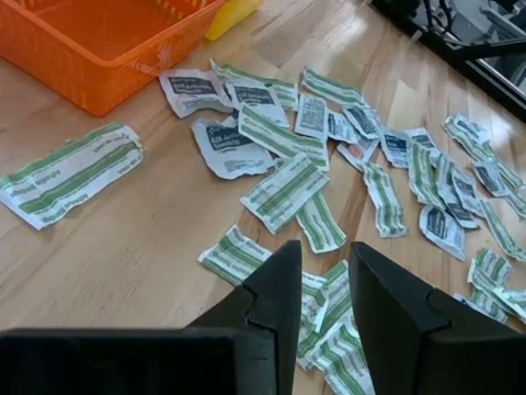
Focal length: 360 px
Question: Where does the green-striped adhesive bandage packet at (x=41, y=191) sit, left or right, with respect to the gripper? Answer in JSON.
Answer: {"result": "left"}

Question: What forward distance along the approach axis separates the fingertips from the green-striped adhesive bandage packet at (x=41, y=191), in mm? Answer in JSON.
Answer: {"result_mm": 85}

